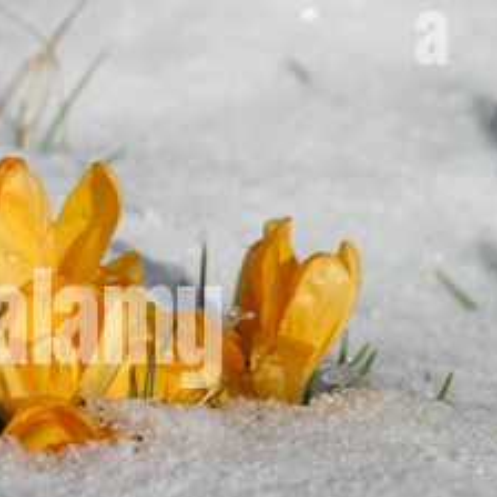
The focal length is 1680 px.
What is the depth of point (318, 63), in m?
0.62
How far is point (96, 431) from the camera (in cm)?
37.9
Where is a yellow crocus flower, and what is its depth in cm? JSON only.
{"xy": [32, 236], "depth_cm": 38.1}
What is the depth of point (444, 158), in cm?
57.8
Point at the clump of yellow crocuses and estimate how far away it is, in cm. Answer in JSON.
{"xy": [116, 331], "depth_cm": 37.3}
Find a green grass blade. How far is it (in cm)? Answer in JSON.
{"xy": [72, 100], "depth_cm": 56.2}
